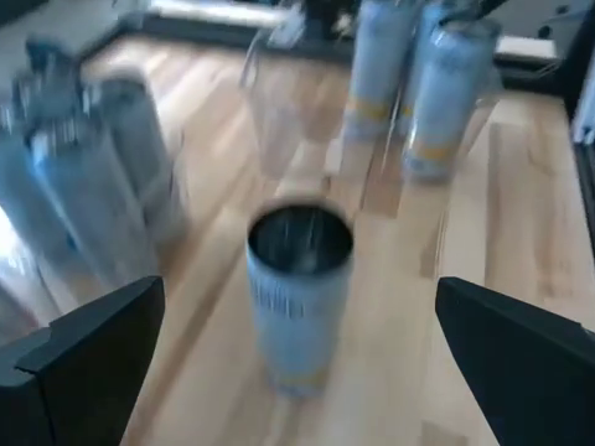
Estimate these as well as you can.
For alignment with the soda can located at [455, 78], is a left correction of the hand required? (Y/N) N.
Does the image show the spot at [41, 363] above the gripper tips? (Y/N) N.
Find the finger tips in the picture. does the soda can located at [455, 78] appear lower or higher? Higher.
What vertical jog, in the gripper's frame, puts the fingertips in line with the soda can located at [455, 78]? Up: 0.058 metres.
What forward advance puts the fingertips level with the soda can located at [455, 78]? Approximately 0.276 metres.
